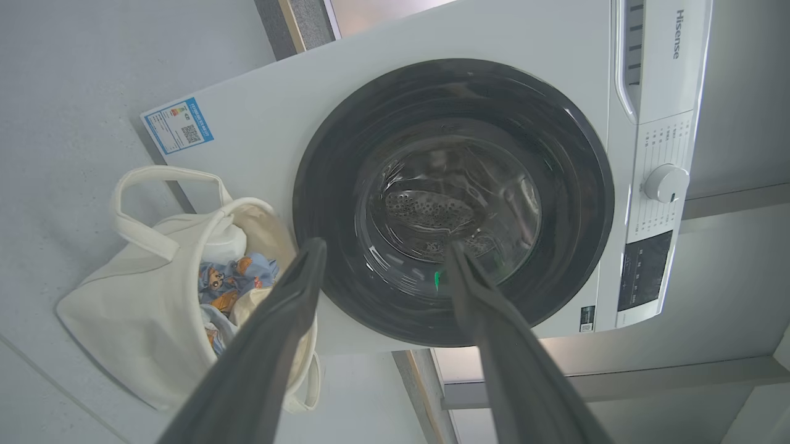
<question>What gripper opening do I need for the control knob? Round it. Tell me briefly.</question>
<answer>Best guess: 0.06 m.</answer>
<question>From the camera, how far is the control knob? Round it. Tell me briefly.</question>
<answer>0.44 m, roughly.</answer>
